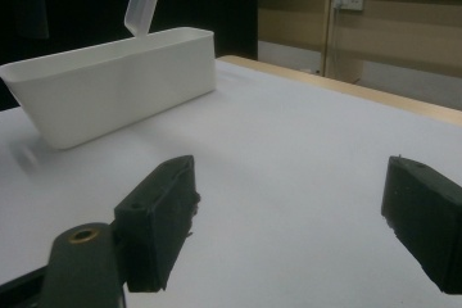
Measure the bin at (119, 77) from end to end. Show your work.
Actual size ~ 25.6 cm
Edge pixels: (24, 108), (213, 68)
Apparent size = sqrt((213 - 24)**2 + (108 - 68)**2) = 193 px
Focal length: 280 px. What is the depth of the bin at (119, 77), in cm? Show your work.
Depth = focal length * actual size / apparent size = 280 * 25.6 / 193 = 37.1 cm
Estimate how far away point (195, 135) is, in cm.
37.1
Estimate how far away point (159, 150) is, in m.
0.345
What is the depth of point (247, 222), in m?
0.249
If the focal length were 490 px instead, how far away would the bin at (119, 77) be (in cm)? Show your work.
Depth = focal length * actual size / apparent size = 490 * 25.6 / 193 = 65.0 cm
